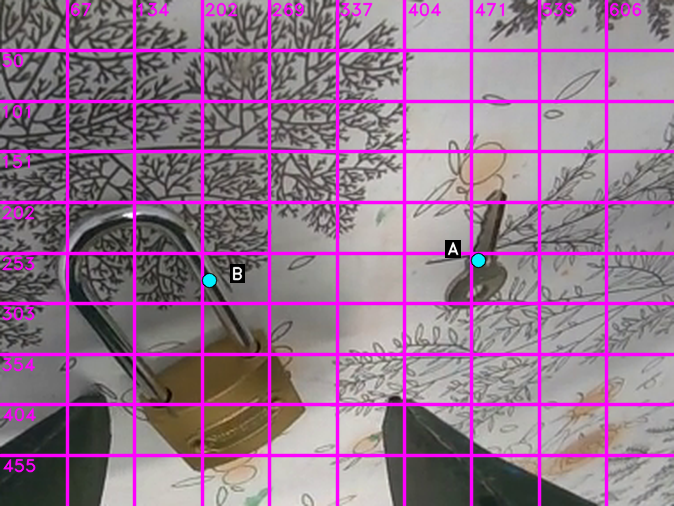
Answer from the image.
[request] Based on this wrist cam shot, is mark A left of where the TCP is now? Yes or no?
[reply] no
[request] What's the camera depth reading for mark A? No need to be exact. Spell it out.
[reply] sixteen centimetres
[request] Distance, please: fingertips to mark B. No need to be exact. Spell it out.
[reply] three centimetres
